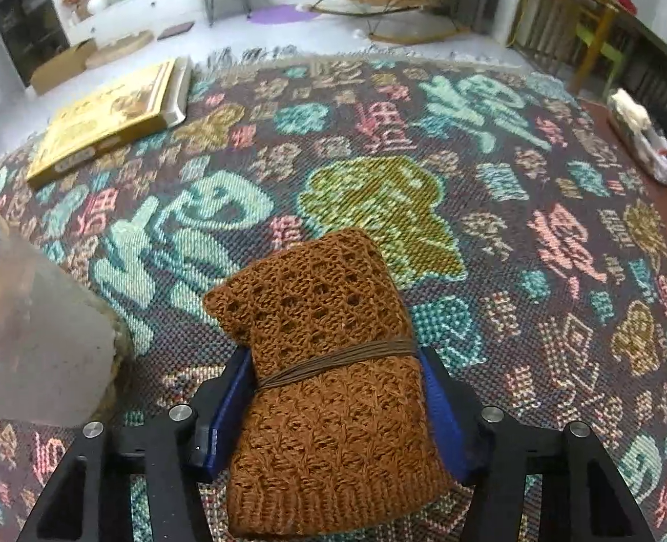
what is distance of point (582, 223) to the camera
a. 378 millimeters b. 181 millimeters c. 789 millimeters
b
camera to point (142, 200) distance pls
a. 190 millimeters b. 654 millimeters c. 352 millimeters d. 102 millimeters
a
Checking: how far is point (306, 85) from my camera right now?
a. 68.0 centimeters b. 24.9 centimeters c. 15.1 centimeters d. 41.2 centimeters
b
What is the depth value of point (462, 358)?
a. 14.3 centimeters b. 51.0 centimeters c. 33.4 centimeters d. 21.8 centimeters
a
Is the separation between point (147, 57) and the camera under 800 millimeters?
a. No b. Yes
a
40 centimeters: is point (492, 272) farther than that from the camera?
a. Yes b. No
b
